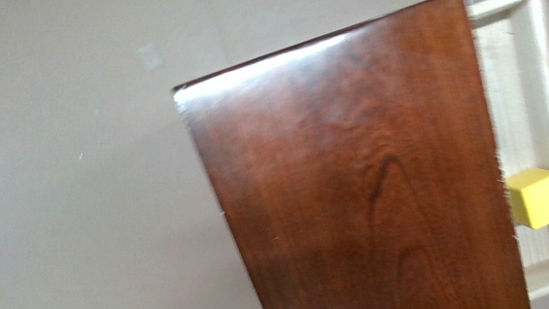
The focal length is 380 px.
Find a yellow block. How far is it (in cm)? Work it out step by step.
Pixel: (540, 201)
Opposite edges: (531, 169), (547, 224)
Size in pixels = √((547 − 531)² + (224 − 169)²) = 57 px
True size ≈ 6.5 cm
Distance from the camera = focal length × true size / size in pixels = 380 × 6.5 / 57 = 43.3 cm
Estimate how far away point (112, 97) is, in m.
0.496
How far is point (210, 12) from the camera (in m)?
0.482
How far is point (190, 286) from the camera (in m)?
0.567
